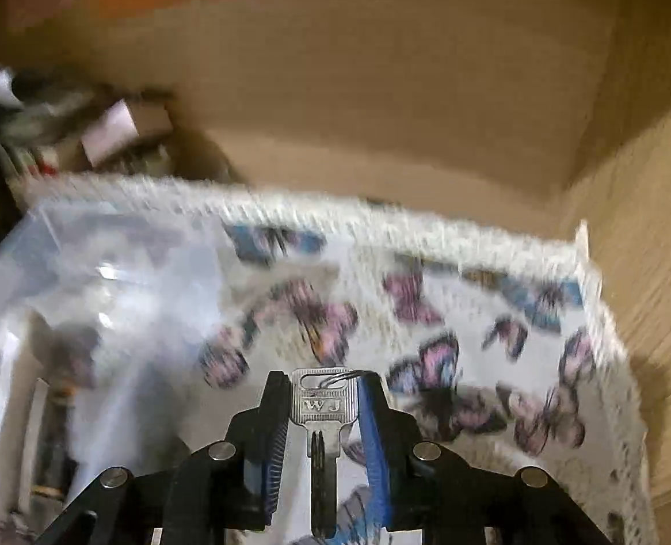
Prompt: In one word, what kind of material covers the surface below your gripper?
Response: Cloth

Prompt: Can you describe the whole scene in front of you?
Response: My black gripper fingers are holding a small silver key marked with letters over a lace-edged cloth with a colourful butterfly print. A clear plastic bin with some items in it is on the left, and more clutter sits behind it. Plain tan and wood-coloured panels rise at the back and on the right.

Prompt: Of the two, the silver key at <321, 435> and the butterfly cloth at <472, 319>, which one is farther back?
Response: the butterfly cloth

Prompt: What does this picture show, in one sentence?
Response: A black gripper is holding a silver key above a white cloth printed with butterflies.

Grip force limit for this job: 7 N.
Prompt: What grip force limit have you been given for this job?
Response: The grip force limit is 7 N.

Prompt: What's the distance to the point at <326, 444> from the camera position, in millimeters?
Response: 101 millimeters

